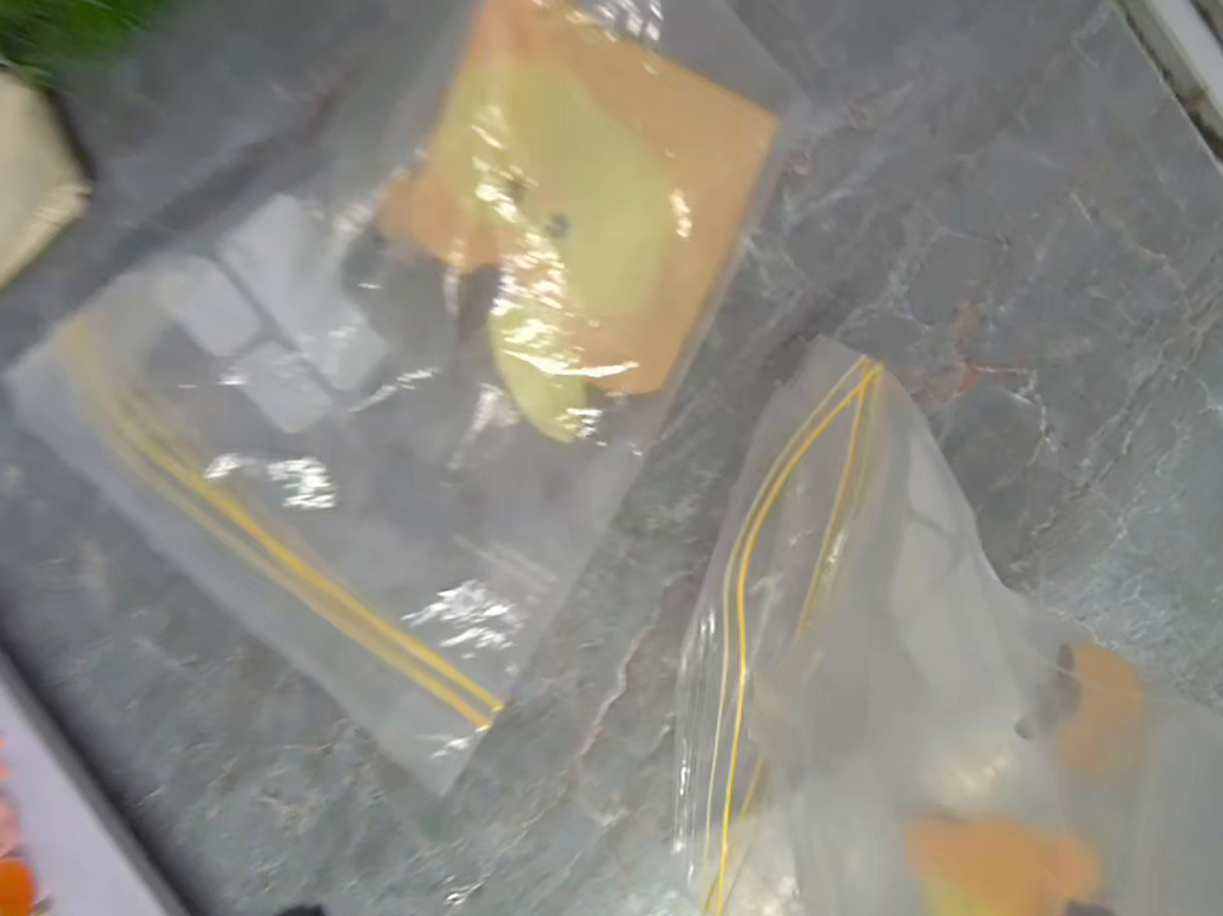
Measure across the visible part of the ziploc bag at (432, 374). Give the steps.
True size ≈ 26.0 cm
Edges: (214, 593), (760, 47)
Apparent size = √((760 - 214)² + (593 - 47)²) = 772 px
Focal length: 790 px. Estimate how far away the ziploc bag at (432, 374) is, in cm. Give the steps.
Distance from the camera = focal length · true size / apparent size = 790 · 26.0 / 772 = 26.6 cm
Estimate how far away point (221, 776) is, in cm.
29.0
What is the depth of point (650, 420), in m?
0.270
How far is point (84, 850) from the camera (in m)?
0.291
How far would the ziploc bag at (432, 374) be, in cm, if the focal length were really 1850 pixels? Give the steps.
Distance from the camera = focal length · true size / apparent size = 1850 · 26.0 / 772 = 62.3 cm
